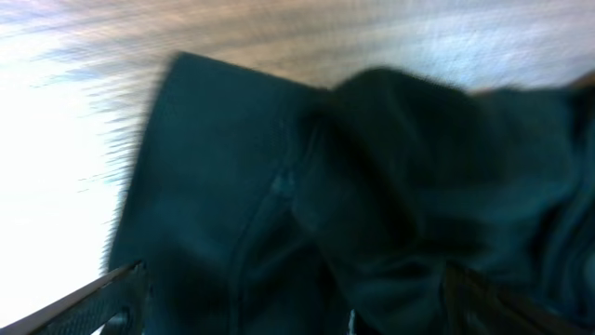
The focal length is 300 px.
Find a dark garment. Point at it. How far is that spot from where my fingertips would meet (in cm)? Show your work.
Where the fingertips would meet: pixel (295, 275), depth ≈ 9.5 cm
Dark garment: pixel (312, 194), depth ≈ 15.5 cm
Ahead = object depth - fingertip depth = 15.5 - 9.5 = 6.0 cm
Right of the fingertips ≈ 0.8 cm
Down from the fingertips ≈ -2.1 cm
Distance = sqrt(ahead^2 + right^2 + down^2) = sqrt(6.0^2 + 0.8^2 + (-2.1)^2) = 6.4 cm
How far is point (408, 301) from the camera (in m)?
0.17
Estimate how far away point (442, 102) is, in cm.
17.0
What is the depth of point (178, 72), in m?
0.13
